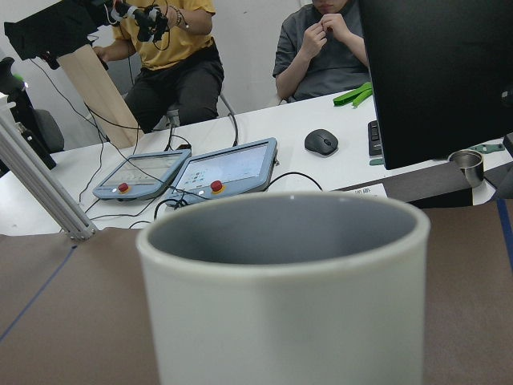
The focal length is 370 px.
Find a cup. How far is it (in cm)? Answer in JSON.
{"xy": [275, 288], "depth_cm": 8.4}
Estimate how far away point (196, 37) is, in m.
1.741
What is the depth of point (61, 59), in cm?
132.2
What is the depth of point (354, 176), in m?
0.836
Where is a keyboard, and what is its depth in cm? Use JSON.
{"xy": [373, 150], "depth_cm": 86.6}
